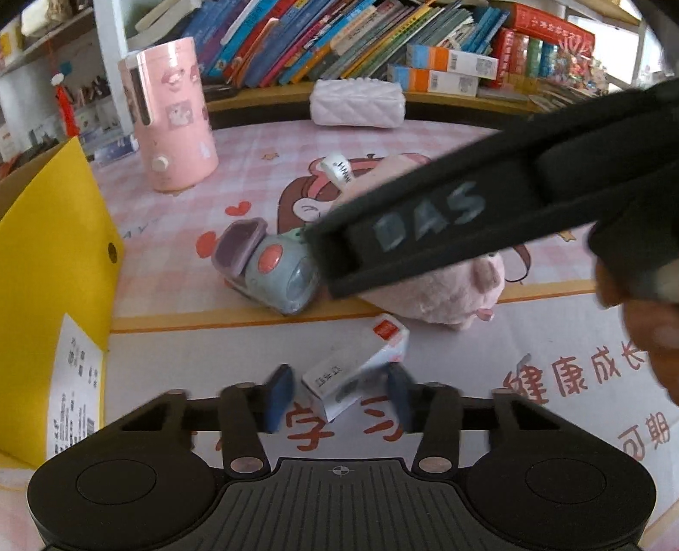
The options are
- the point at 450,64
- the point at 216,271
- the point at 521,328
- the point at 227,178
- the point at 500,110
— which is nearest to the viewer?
the point at 521,328

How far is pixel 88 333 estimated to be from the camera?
0.15 m

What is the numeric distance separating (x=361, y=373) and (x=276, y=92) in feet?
1.54

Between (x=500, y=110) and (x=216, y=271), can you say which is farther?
(x=500, y=110)

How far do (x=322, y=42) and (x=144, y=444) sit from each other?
1.822ft

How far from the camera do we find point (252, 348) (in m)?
0.18

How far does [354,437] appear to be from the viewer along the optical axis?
140 millimetres

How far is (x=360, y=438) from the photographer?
0.14 meters

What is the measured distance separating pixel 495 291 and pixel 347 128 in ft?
1.08

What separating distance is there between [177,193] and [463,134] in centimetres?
38.5

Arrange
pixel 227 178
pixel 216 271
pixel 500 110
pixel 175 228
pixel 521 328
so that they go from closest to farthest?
pixel 521 328
pixel 216 271
pixel 175 228
pixel 227 178
pixel 500 110

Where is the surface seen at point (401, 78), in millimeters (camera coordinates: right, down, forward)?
(95, -309, 428)

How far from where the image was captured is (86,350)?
14.5 cm

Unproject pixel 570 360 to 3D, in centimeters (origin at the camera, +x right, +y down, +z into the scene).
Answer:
(14.9, 5.2, 16.2)

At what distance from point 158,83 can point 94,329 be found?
0.727 ft

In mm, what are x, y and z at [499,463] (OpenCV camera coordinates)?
(34, 40, 54)

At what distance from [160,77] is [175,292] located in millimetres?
203

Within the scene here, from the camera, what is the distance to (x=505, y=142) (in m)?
0.05

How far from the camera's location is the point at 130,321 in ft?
0.62

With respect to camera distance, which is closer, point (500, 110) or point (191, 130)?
point (191, 130)

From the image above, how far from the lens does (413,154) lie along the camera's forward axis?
346mm

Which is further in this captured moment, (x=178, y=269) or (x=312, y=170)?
(x=312, y=170)

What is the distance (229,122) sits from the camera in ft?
1.49
